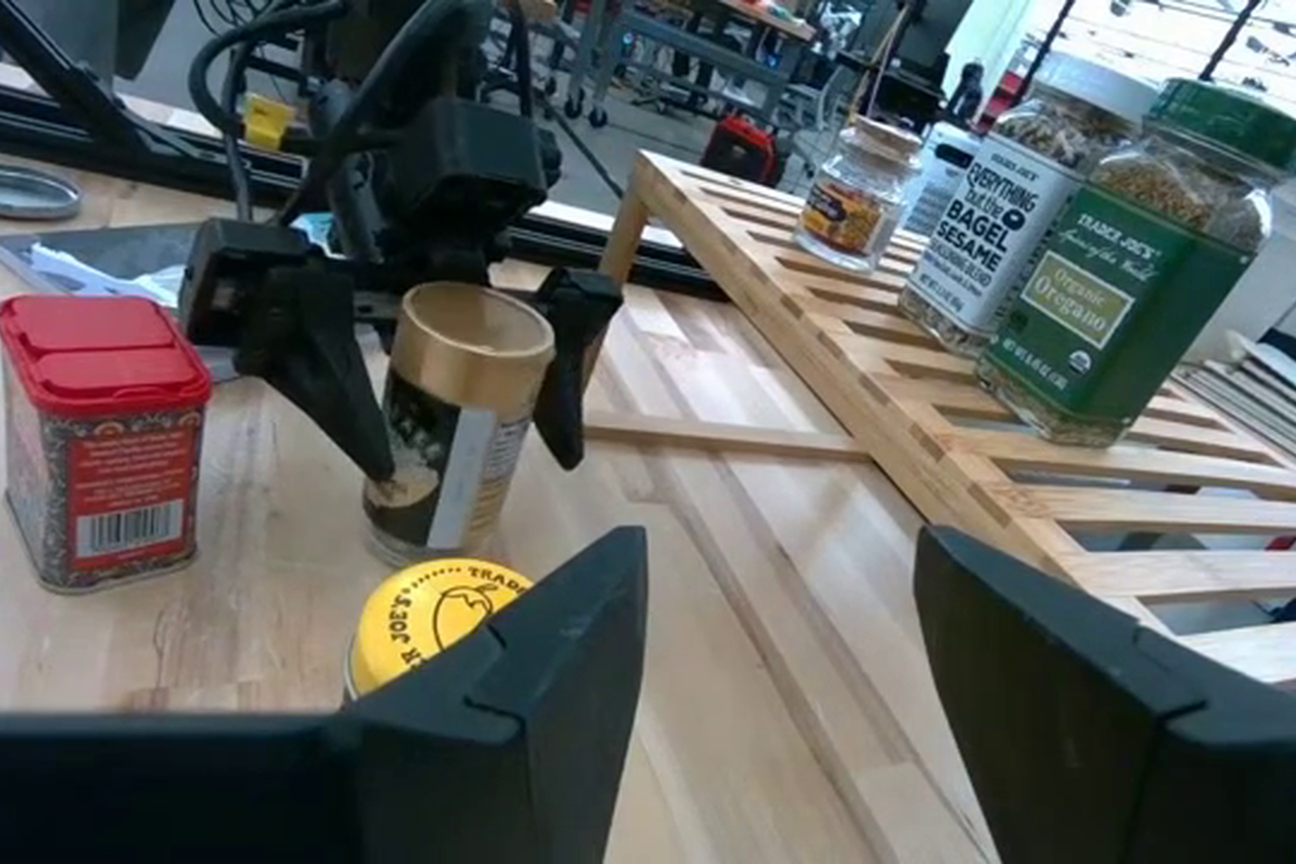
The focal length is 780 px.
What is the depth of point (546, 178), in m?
0.317
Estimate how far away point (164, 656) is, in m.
0.257
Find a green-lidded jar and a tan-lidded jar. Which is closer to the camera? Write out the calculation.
Green-lidded jar: at (1158, 236), depth ≈ 22.0 cm
Tan-lidded jar: at (416, 529), depth ≈ 31.9 cm
Comparison: 22.0 < 31.9
Answer: green-lidded jar
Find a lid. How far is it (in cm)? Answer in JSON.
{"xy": [1201, 109], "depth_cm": 21.2}
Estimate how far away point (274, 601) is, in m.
0.292
